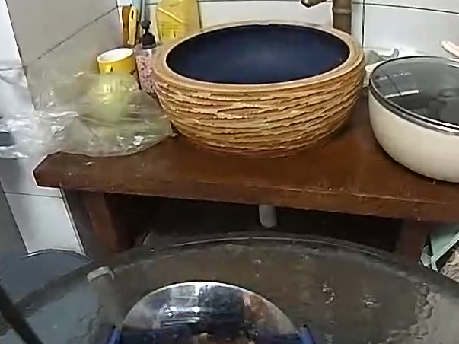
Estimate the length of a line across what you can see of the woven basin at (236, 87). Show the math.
True span ≈ 34.5 cm
Edge pixels: (156, 88), (361, 88)
Apparent span = 361 − 156 = 205 px
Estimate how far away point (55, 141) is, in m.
0.820
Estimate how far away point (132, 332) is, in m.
0.116
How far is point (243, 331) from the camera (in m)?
0.111
